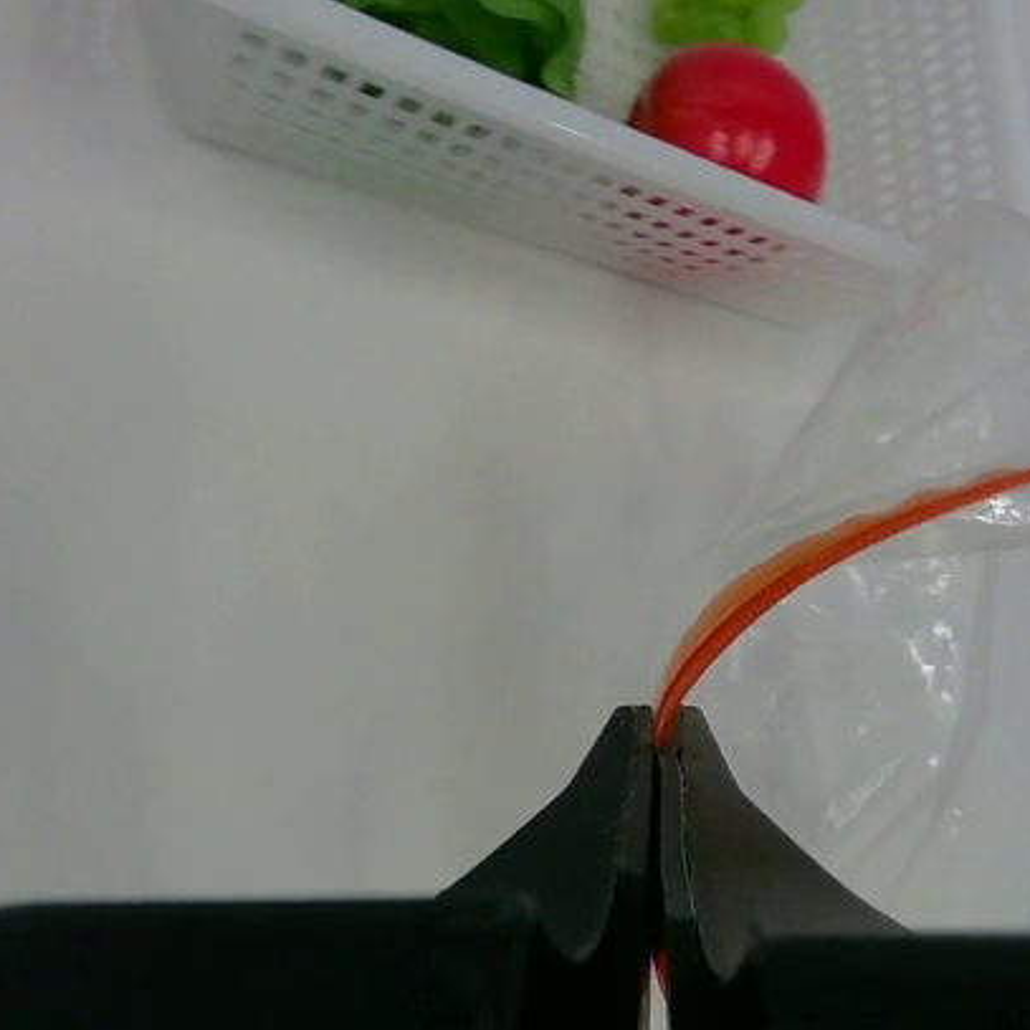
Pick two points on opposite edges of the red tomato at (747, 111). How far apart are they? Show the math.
Physical size: about 6.6 cm
Opposite edges: (656, 73), (824, 143)
Size in pixels = sqrt((824 - 656)^2 + (143 - 73)^2) = 182 px
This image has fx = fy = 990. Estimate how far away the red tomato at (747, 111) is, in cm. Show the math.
Depth = focal length * physical size / size in pixels = 990 * 6.6 / 182 = 35.9 cm
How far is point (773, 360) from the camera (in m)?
0.437
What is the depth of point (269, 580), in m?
0.297
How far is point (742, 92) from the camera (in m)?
0.347
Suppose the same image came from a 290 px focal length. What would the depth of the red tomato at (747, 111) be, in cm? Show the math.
Depth = focal length * physical size / size in pixels = 290 * 6.6 / 182 = 10.5 cm
